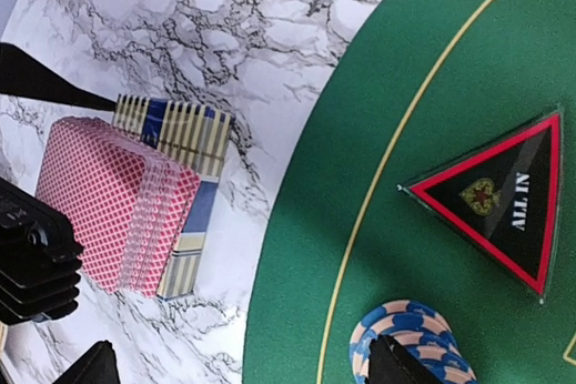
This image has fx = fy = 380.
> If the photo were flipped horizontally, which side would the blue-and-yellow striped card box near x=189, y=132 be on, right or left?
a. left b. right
b
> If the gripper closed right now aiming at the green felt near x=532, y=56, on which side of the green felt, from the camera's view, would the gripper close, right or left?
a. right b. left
b
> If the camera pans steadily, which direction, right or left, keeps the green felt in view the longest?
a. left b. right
b
